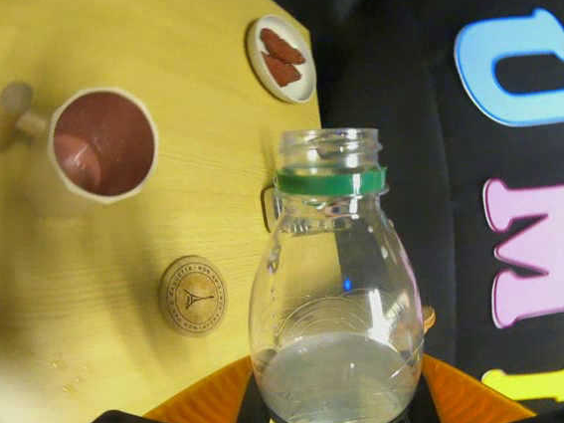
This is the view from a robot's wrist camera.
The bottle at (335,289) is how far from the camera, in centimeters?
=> ~8.6 cm
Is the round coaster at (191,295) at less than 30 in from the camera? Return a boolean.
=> true
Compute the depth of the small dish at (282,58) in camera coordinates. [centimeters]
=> ~57.6 cm
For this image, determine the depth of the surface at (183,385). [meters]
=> ~0.281 m
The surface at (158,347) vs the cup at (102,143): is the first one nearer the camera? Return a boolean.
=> false
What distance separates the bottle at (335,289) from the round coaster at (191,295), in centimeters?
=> ~26.8 cm
